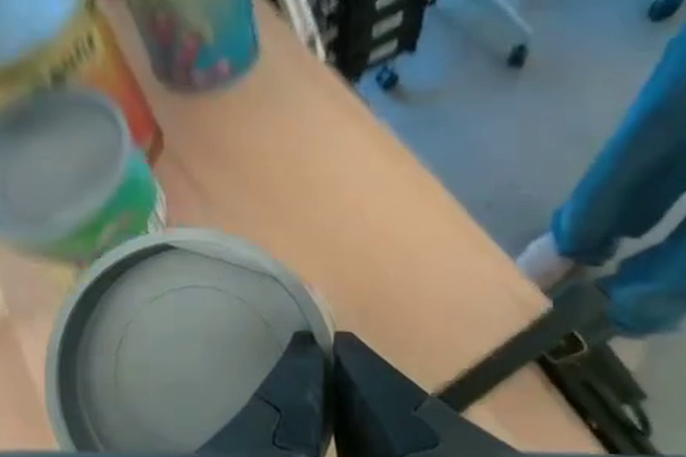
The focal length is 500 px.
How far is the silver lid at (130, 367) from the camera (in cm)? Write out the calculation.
Real span ~ 6.3 cm
Edges: (52, 424), (274, 262)
Span in pixels = sqrt((274 - 52)**2 + (424 - 262)**2) = 275 px
Distance = focal length * real span / span in pixels = 500 * 6.3 / 275 = 11.5 cm
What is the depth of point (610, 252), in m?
1.026
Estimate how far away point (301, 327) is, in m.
0.112
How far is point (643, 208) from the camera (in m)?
0.852
